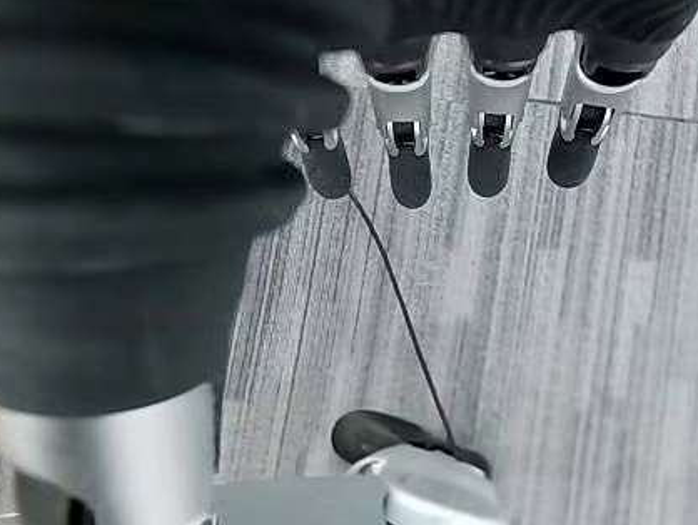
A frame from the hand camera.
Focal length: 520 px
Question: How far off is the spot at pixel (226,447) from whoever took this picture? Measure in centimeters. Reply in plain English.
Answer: Relative to the camera, the spot at pixel (226,447) sits at a depth of 62.0 centimeters.

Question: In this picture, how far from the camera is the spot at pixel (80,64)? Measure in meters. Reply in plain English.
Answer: In camera coordinates, the spot at pixel (80,64) has a depth of 0.049 meters.

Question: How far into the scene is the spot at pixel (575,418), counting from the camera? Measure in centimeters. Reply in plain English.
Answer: In camera coordinates, the spot at pixel (575,418) has a depth of 57.2 centimeters.

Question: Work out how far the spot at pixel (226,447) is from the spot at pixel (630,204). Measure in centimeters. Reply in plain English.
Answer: The 3D distance between the spot at pixel (226,447) and the spot at pixel (630,204) comes to 55.7 centimeters.

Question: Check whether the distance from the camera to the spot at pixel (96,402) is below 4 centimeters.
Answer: No.

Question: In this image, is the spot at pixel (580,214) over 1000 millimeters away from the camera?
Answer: No.

